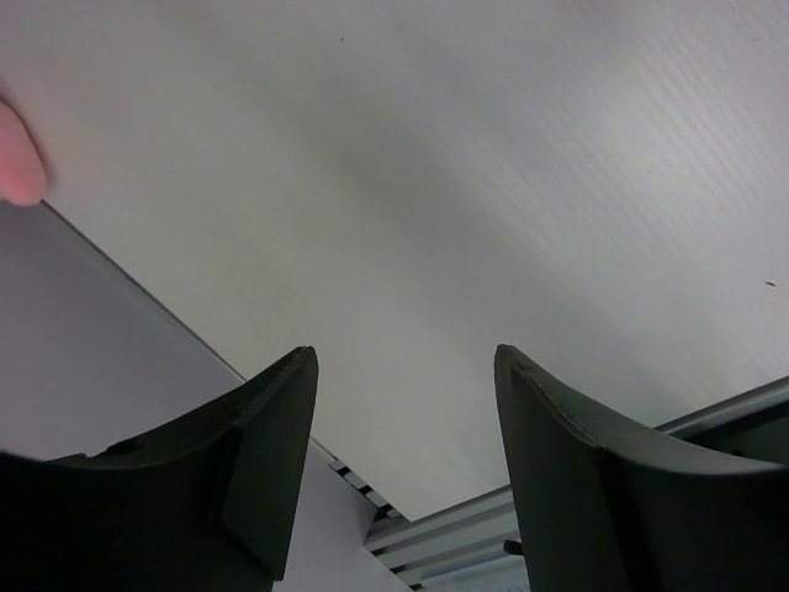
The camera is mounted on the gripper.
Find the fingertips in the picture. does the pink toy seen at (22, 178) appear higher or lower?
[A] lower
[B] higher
B
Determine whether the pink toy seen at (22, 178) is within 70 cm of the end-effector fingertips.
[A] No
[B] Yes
B
